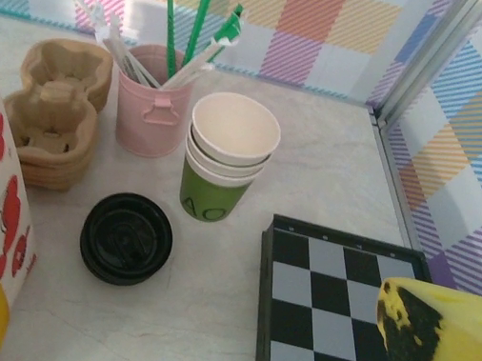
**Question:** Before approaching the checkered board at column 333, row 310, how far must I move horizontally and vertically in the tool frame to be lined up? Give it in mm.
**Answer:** You'd move 142 mm to the right and 222 mm down.

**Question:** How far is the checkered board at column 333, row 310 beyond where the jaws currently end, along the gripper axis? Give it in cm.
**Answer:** 19.3 cm.

